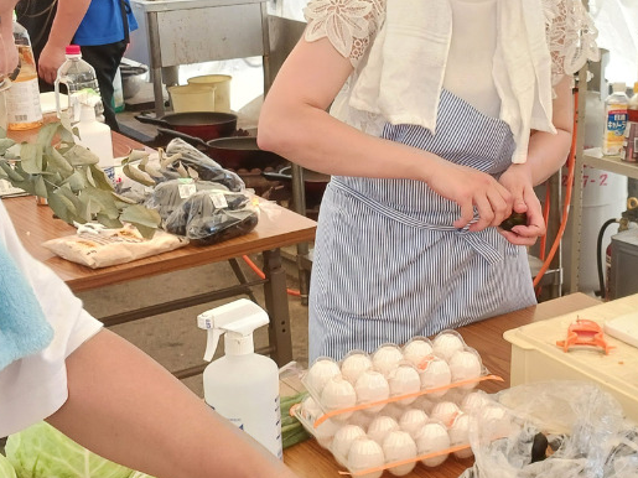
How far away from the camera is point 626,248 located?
164 inches

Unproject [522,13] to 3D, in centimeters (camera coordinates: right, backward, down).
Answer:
(43, -234, -48)

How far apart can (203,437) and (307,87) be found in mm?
1161

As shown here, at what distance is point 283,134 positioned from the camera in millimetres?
2272

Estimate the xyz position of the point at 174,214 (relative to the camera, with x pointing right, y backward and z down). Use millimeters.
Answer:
(-405, -3214, -68)

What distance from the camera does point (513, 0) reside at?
2.34 metres

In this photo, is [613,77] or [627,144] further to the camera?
[613,77]

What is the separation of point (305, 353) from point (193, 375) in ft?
2.16

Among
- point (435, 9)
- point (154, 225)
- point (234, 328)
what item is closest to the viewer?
point (234, 328)

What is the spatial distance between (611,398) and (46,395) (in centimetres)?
82

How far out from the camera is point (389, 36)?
7.44 ft

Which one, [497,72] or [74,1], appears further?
[74,1]

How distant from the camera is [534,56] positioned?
2.34m

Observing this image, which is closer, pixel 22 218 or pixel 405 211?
pixel 405 211

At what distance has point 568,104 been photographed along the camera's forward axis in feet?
8.39

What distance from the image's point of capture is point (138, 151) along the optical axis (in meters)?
3.91

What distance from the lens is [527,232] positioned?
7.22ft

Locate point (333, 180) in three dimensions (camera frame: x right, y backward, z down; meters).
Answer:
(0.04, -2.55, -0.13)

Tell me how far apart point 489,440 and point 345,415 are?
0.86 feet

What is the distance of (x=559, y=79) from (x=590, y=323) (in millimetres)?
878

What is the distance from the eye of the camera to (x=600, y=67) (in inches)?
180

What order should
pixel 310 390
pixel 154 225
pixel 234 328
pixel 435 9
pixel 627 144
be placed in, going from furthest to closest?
pixel 627 144, pixel 154 225, pixel 435 9, pixel 310 390, pixel 234 328

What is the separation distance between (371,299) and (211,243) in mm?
838
